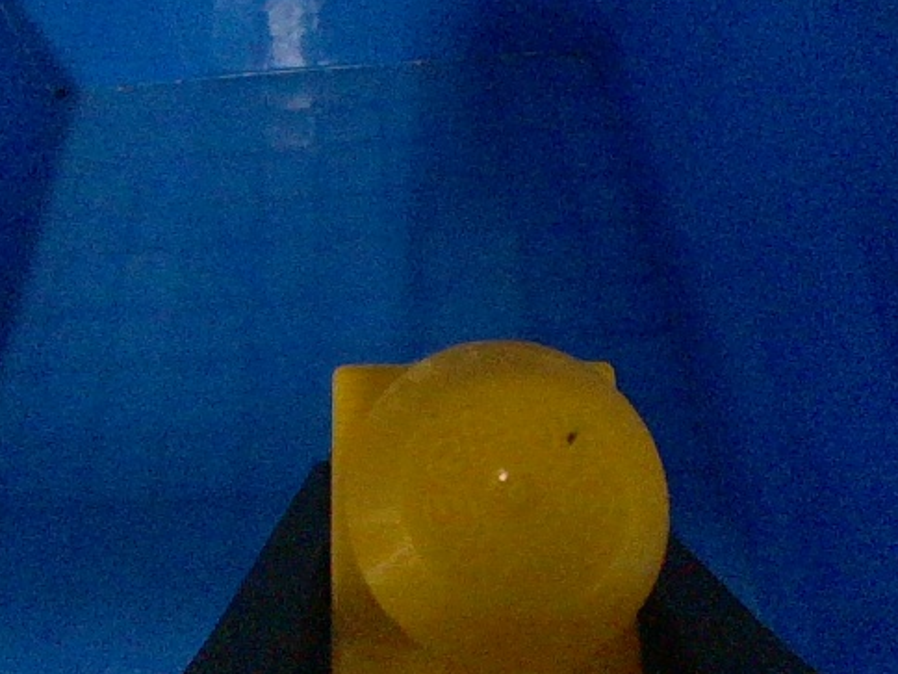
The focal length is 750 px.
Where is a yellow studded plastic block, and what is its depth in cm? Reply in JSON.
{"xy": [501, 492], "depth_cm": 6.2}
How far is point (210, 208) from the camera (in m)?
0.372
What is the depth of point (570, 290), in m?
0.331
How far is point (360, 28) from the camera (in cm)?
39.7
